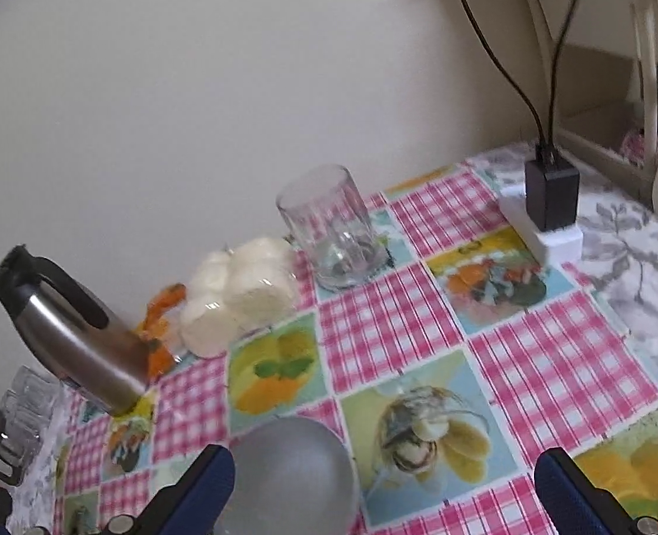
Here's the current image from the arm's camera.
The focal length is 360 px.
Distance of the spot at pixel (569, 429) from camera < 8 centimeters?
no

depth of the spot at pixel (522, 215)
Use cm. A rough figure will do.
33 centimeters

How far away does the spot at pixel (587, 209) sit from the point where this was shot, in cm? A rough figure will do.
34 centimeters

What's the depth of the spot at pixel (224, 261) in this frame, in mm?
442 millimeters

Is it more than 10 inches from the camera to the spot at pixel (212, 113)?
yes

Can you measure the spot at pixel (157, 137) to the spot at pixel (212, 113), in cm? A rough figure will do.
8 centimeters

